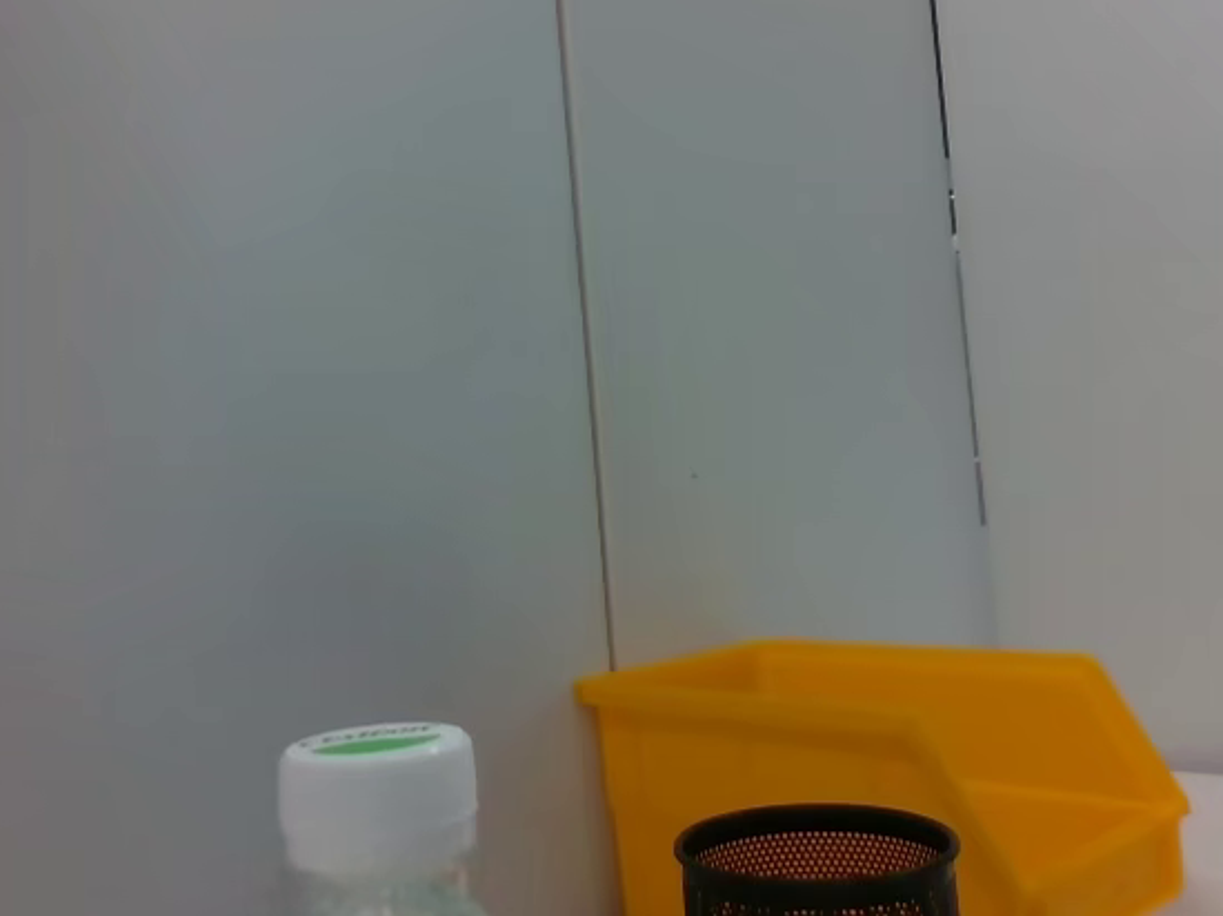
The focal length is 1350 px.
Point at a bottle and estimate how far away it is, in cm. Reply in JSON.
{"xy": [381, 797], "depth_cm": 19.7}
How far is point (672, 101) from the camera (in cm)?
74.1
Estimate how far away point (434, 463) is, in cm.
59.2
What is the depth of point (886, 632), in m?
0.850
